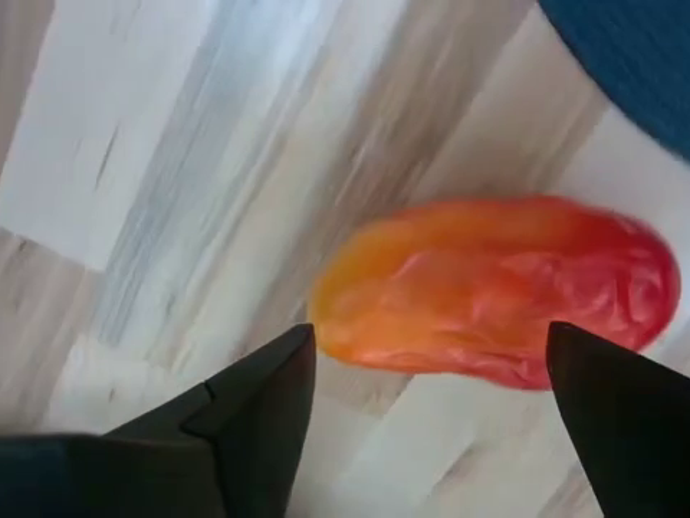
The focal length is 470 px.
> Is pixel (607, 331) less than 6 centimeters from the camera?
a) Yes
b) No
b) No
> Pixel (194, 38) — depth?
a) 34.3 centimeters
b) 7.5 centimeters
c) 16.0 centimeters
c) 16.0 centimeters
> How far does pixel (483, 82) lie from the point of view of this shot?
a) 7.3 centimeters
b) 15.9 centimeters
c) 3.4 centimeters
b) 15.9 centimeters
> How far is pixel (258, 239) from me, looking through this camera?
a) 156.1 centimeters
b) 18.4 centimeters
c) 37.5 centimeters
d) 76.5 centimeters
b) 18.4 centimeters
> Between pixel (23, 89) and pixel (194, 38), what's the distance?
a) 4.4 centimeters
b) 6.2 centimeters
b) 6.2 centimeters
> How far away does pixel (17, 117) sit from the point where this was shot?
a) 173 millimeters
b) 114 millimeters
a) 173 millimeters
